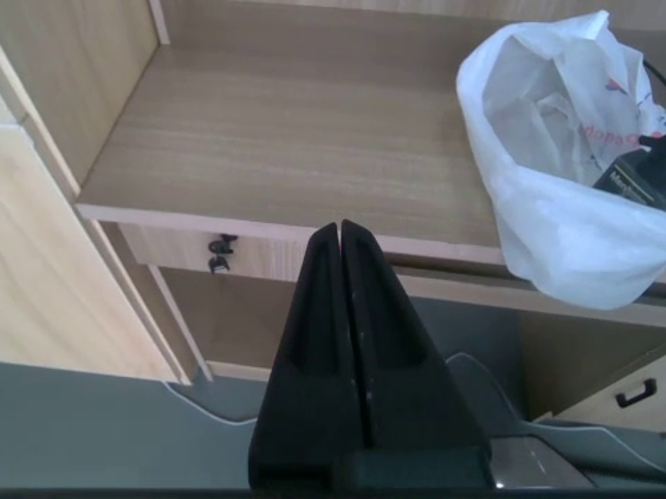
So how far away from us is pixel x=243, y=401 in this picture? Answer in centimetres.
Approximately 108.4 centimetres.
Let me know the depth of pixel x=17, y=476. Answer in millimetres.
The camera is 944 millimetres from pixel x=17, y=476.
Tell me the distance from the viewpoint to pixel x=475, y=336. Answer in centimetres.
122.3 centimetres or so.
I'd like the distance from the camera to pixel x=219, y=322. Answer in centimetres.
I'd say 104.7 centimetres.
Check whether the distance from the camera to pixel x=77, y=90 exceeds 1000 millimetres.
No
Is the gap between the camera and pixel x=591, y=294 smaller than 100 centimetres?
Yes
